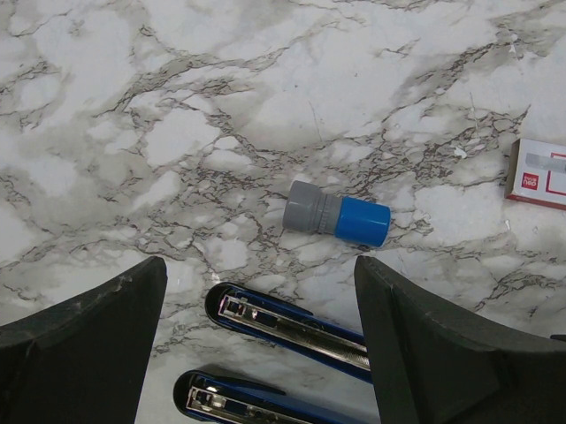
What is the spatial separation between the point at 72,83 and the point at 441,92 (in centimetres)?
28.3

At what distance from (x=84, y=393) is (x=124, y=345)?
0.074 ft

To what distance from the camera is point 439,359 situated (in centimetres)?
7.5

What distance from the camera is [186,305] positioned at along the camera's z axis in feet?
0.87

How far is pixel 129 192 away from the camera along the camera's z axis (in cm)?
28.3

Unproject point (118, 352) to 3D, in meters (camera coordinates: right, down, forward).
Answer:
(-0.045, 0.038, 0.103)

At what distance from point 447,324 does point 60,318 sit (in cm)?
8.5

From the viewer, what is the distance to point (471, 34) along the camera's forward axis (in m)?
0.28

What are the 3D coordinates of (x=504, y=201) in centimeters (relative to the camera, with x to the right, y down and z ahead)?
(14.7, -0.7, 25.4)

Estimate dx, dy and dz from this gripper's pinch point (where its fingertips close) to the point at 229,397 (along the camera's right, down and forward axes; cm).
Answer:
(-2.4, 9.0, 7.7)

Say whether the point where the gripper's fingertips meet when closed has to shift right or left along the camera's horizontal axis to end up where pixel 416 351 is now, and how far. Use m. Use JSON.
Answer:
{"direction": "right", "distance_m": 0.039}

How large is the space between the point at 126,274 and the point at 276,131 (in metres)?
0.18

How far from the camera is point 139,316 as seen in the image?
11.8cm

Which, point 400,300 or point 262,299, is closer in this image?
point 400,300

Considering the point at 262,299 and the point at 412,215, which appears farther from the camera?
the point at 412,215

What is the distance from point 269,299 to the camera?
0.24m

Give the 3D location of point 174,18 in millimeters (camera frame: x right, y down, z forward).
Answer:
(-86, -155, 304)

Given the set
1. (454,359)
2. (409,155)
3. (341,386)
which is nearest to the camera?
(454,359)

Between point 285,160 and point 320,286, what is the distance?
0.09 metres

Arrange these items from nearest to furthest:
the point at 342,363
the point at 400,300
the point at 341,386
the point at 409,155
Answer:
the point at 400,300, the point at 342,363, the point at 341,386, the point at 409,155

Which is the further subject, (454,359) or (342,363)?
(342,363)

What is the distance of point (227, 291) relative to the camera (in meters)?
0.24

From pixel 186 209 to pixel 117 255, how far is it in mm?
60

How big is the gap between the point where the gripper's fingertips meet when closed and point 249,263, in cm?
11.8

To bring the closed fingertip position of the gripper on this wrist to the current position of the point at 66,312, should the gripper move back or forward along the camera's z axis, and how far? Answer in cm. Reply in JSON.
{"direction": "back", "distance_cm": 5.9}

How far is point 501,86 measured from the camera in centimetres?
26.8

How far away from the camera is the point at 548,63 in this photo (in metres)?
0.27
